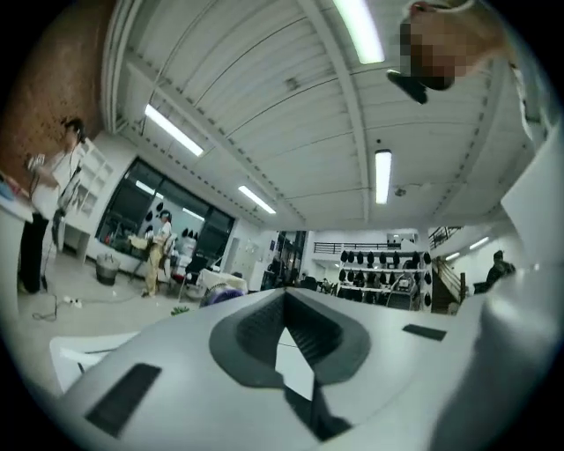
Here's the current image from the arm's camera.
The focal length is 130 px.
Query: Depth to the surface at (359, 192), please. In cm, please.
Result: 257.1 cm
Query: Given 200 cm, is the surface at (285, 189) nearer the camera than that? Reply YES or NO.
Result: NO
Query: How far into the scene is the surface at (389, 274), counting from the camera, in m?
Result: 2.371 m
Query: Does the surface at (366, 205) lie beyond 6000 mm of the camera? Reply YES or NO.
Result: NO
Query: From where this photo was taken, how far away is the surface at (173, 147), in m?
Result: 2.348 m
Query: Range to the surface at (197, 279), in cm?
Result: 246.5 cm
